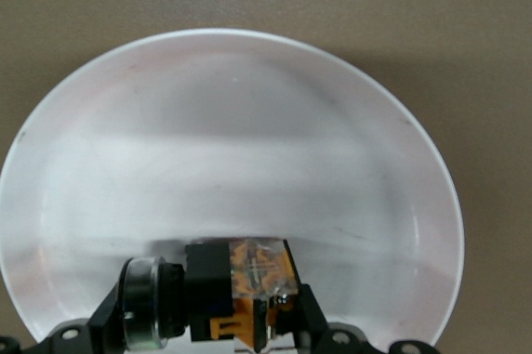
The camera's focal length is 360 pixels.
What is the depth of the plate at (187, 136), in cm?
13.2
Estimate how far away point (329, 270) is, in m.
0.16
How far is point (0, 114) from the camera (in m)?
0.15
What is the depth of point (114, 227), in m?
0.16
